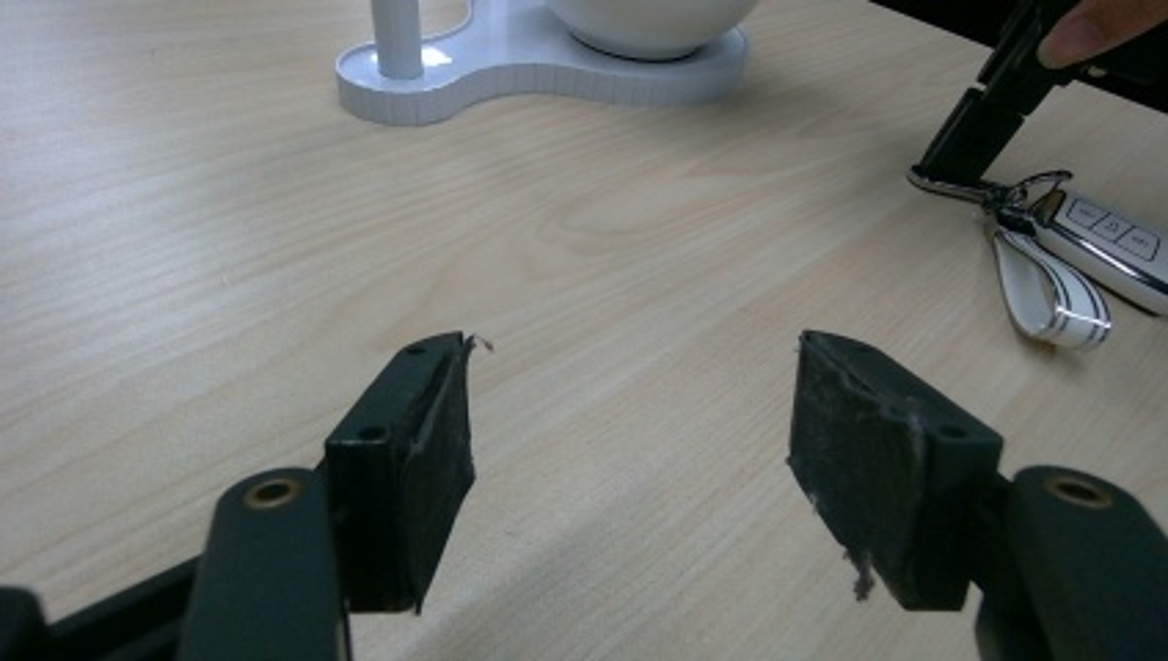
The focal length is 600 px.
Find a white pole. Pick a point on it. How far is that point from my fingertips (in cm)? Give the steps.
Where the fingertips would meet: at (634, 370), depth ≈ 11.4 cm
White pole: at (400, 42), depth ≈ 26.0 cm
Ahead = object depth - fingertip depth = 26.0 - 11.4 = 14.6 cm
Right of the fingertips ≈ -9.0 cm
Down from the fingertips ≈ -13.4 cm
Distance = √(ahead² + right² + down²) = √(14.6² + (-9.0)² + (-13.4)²) = 21.8 cm
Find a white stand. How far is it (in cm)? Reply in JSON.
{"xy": [411, 78], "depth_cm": 27.0}
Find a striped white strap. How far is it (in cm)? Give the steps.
Pixel: (1059, 315)
Edges: (1019, 326), (1063, 263)
Size in the image = √((1063 - 1019)² + (326 - 263)²) = 77 px
Physical size ≈ 2.7 cm
Depth = focal length · physical size / size in the image = 600 · 2.7 / 77 = 21.0 cm
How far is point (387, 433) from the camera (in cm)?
7.0
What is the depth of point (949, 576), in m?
0.071
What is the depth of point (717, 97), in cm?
32.9
